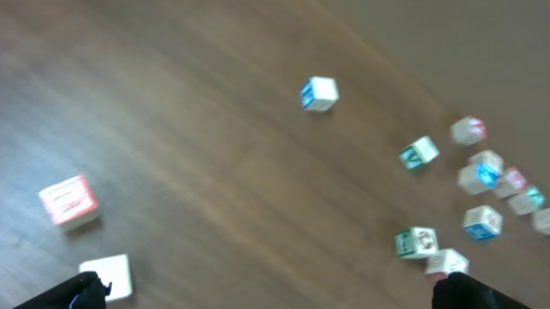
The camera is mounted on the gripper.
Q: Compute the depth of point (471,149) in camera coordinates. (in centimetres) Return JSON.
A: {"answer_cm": 53.0}
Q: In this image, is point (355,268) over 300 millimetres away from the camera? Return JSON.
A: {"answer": true}
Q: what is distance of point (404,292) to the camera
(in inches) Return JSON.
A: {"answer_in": 14.9}
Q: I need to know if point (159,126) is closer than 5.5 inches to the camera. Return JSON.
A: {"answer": false}
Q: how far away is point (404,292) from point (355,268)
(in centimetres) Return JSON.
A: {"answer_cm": 6.7}
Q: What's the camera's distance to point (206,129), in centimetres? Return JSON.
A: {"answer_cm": 36.6}
